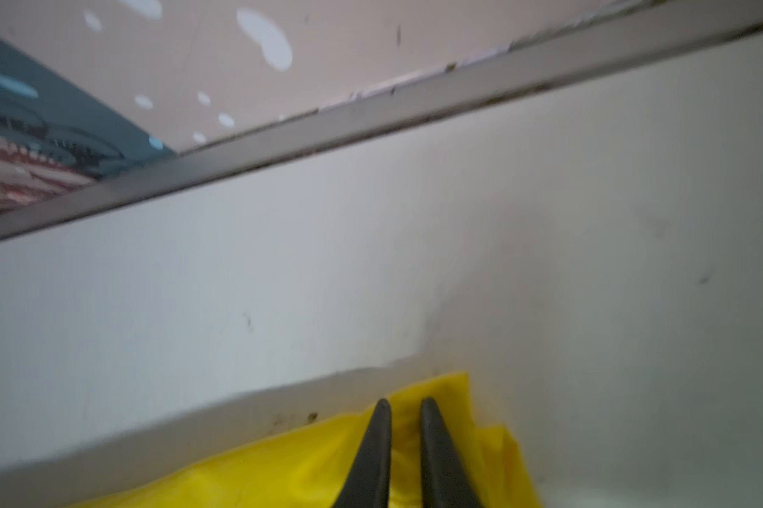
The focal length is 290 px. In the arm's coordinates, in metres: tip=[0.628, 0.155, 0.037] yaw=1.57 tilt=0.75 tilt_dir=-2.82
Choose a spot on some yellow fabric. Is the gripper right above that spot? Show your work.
Yellow fabric: pixel (289, 470)
Spot straight below the gripper: (410, 404)
Offset right in the picture ≈ -0.051 m
Offset up in the picture ≈ -0.026 m
Picture right, in the arm's axes = (cos(yaw), sin(yaw)) = (cos(1.57), sin(1.57)) = (0.001, 1.000)
Picture up, in the arm's axes = (-sin(yaw), cos(yaw)) = (-1.000, 0.001)
Move = offset right * picture right + offset up * picture up = -0.051 * (0.001, 1.000) + (-0.026) * (-1.000, 0.001) = (0.026, -0.051) m
Goal = tip + move = (0.628, 0.155) + (0.026, -0.051) = (0.654, 0.104) m
Length of the move = sqrt(0.026^2 + (-0.051)^2) = 0.057 m
Lined up (within 0.02 m)? 0.057 >= 0.02, so no
